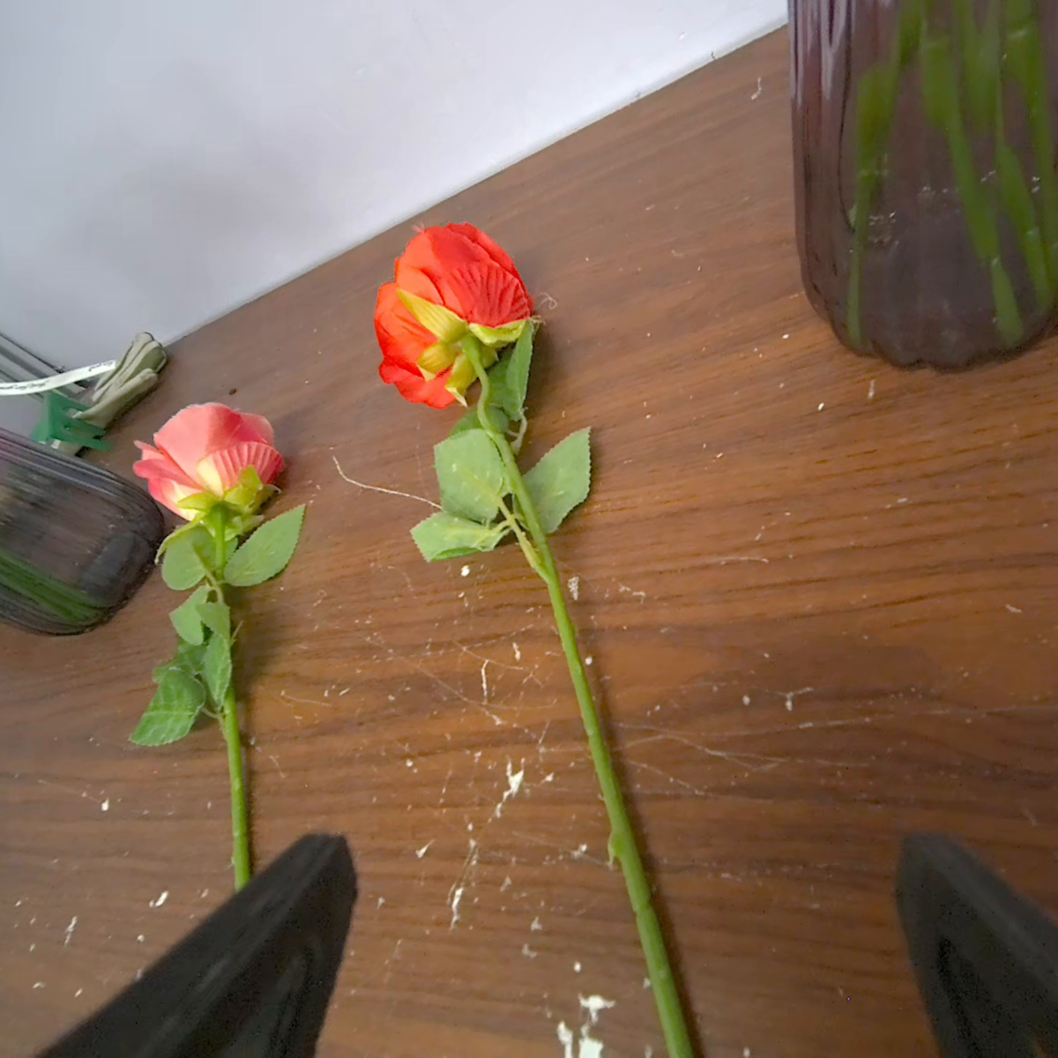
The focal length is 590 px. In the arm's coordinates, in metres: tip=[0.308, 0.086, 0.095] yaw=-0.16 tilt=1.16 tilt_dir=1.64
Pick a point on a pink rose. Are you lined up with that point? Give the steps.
Pink rose: pixel (210, 443)
Going straight down, the gripper lands at: (736, 920)
Offset right in the image ≈ -0.260 m
Offset up in the image ≈ 0.221 m
Image right, in the arm's axes = (cos(yaw), sin(yaw)) = (cos(-0.16), sin(-0.16)) = (0.987, -0.159)
Image up, in the arm's axes = (-sin(yaw), cos(yaw)) = (0.159, 0.987)
Move = offset right * image right + offset up * image up = -0.260 * (0.987, -0.159) + 0.221 * (0.159, 0.987) = (-0.221, 0.259) m
Goal = tip + move = (0.308, 0.086) + (-0.221, 0.259) = (0.087, 0.345) m
Distance to move = sqrt((-0.221)^2 + 0.259^2) = 0.340 m
Lined up (within 0.02 m)? 0.340 >= 0.02, so no
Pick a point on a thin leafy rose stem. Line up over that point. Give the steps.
Thin leafy rose stem: pixel (627, 850)
Going straight down, the gripper lands at: (736, 920)
Offset right in the image ≈ -0.028 m
Offset up in the image ≈ 0.017 m
Image right, in the arm's axes = (cos(yaw), sin(yaw)) = (cos(-0.16), sin(-0.16)) = (0.987, -0.159)
Image up, in the arm's axes = (-sin(yaw), cos(yaw)) = (0.159, 0.987)
Move = offset right * image right + offset up * image up = -0.028 * (0.987, -0.159) + 0.017 * (0.159, 0.987) = (-0.025, 0.021) m
Goal = tip + move = (0.308, 0.086) + (-0.025, 0.021) = (0.283, 0.107) m
Distance to move = sqrt((-0.025)^2 + 0.021^2) = 0.033 m
Lined up before moving (within 0.02 m)? 0.033 >= 0.02, so no
